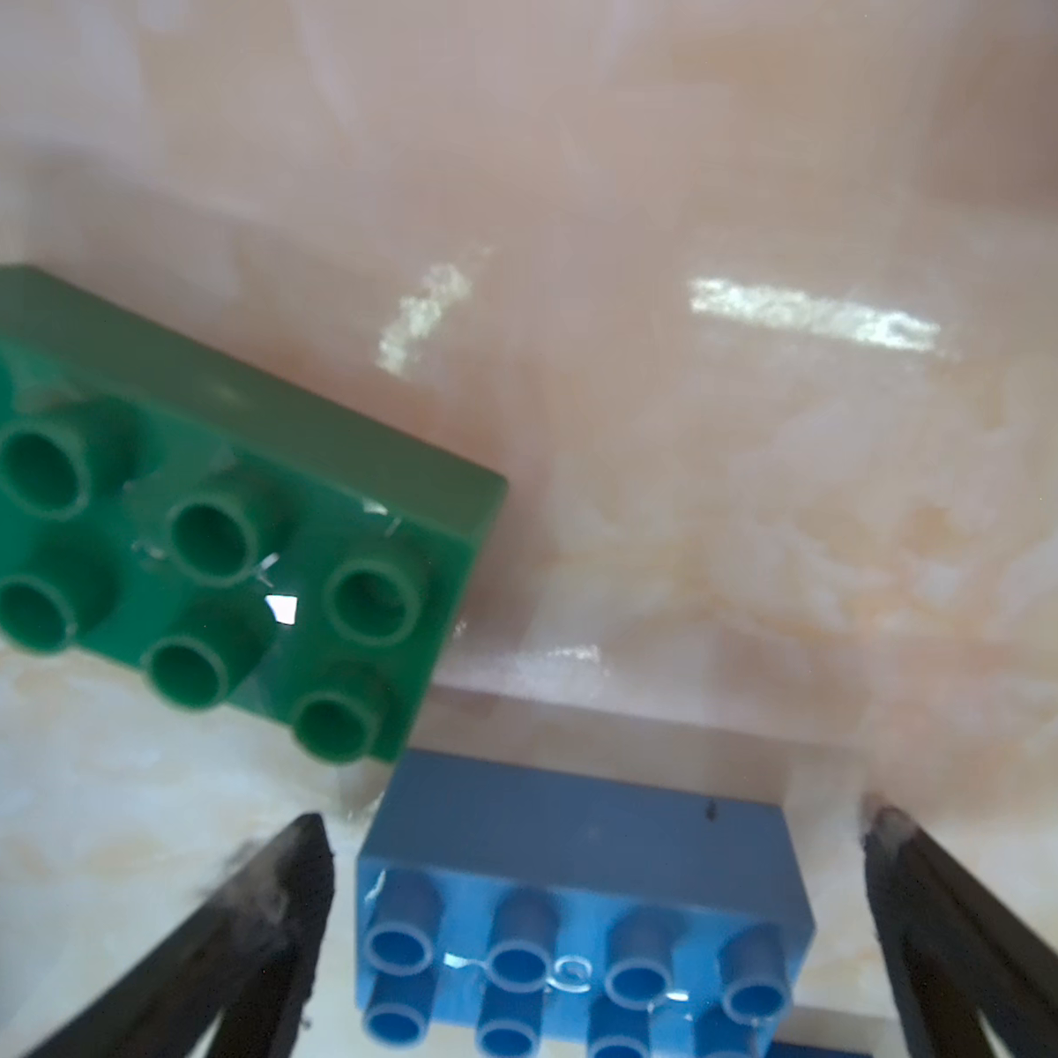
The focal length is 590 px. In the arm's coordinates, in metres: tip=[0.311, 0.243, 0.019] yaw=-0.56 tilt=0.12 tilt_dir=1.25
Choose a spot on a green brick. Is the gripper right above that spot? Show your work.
Green brick: at (153, 522)
Where the gripper would land: (594, 850)
Error right in the image ~ -0.046 m
Error up in the image ~ 0.058 m
Image right, in the arm's axes = (cos(yaw), sin(yaw)) = (cos(-0.56), sin(-0.56)) = (0.847, -0.531)
Image up, in the arm's axes = (-sin(yaw), cos(yaw)) = (0.531, 0.847)
Move = error right * image right + error up * image up = -0.046 * (0.847, -0.531) + 0.058 * (0.531, 0.847) = (-0.008, 0.074) m
Target = tip + move = (0.311, 0.243) + (-0.008, 0.074) = (0.303, 0.317) m
Length of the move = sqrt((-0.008)**2 + 0.074**2) = 0.074 m
Lined up (within 0.02 m)? 0.074 >= 0.02, so no
